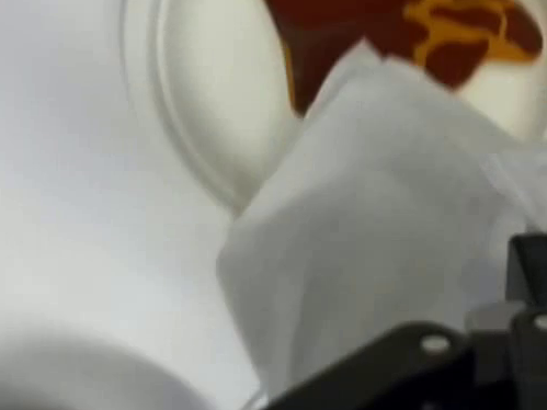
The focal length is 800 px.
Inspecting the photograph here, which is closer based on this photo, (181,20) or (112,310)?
(181,20)

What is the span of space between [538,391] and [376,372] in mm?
24

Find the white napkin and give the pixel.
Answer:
[391, 209]

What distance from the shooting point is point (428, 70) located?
26.3cm

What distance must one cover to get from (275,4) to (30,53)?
8.6 cm

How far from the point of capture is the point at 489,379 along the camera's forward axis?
11.8cm

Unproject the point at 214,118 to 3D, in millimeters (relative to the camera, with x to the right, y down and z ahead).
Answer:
(-20, -30, 287)

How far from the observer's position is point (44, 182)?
1.006 ft

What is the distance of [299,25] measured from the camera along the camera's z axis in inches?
10.43

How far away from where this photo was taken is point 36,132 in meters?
0.299

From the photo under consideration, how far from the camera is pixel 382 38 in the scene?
0.858 ft

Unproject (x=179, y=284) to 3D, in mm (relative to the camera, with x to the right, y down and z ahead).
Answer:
(-35, 30, 315)

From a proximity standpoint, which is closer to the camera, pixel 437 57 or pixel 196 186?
pixel 437 57

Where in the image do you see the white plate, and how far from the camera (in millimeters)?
(146, 38), 275 millimeters

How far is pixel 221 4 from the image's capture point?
0.889 ft

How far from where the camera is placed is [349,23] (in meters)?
0.262

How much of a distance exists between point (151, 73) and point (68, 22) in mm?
31

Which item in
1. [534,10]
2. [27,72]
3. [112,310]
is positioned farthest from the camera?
[112,310]
